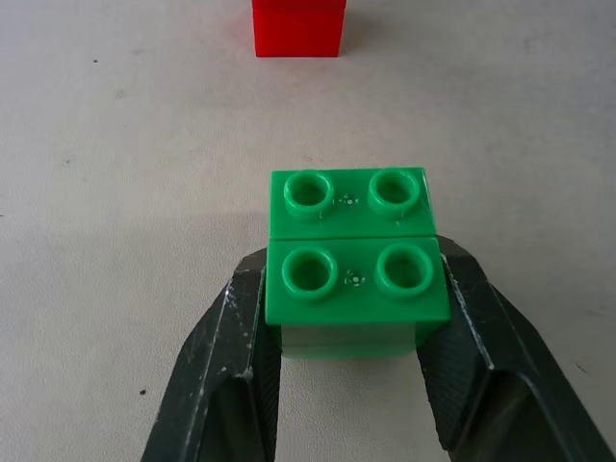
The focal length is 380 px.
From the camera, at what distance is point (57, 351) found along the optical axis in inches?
3.92

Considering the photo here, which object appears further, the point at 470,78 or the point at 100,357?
the point at 470,78

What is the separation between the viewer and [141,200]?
11.9cm

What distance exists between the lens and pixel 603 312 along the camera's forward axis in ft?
0.34

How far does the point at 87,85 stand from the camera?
0.458 feet

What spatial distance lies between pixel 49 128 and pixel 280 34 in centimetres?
8.9

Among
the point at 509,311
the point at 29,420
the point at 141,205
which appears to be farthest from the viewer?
the point at 141,205

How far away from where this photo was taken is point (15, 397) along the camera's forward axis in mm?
95

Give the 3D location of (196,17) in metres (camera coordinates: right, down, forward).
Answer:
(-0.046, -0.090, 0.157)

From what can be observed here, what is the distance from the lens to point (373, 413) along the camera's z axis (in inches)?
3.27

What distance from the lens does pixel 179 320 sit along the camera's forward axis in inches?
4.01

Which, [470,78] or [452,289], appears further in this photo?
[470,78]

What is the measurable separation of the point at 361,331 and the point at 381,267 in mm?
12

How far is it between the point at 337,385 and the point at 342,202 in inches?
1.63

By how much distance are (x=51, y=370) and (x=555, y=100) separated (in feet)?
0.61

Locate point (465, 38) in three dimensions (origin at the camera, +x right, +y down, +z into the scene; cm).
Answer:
(6.4, -8.0, 15.3)

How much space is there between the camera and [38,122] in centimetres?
13.1

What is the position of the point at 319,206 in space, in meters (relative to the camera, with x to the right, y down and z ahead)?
(0.002, -0.005, 0.074)

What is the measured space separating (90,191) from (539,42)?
7.03 inches

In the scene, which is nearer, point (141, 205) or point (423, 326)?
point (423, 326)

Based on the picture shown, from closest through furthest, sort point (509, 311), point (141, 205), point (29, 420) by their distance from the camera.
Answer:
1. point (509, 311)
2. point (29, 420)
3. point (141, 205)

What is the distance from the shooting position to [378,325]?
0.07 metres

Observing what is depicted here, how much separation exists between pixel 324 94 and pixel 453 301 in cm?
9.7
